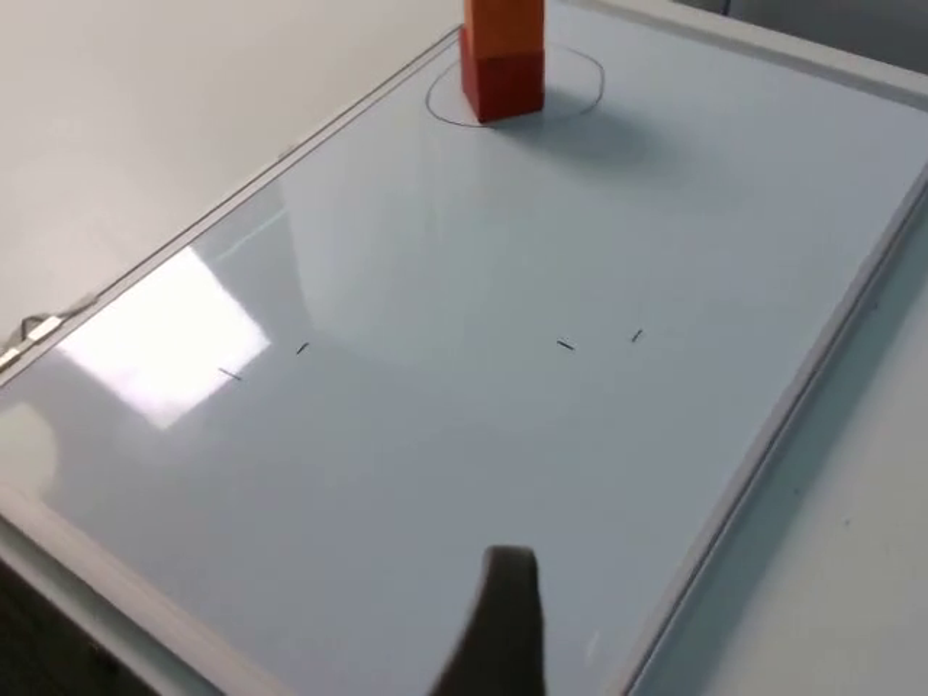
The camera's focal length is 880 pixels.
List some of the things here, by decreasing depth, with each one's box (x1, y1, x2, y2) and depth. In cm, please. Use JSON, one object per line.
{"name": "red block", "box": [458, 26, 545, 123], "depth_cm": 62.1}
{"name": "orange block", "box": [465, 0, 545, 59], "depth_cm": 58.8}

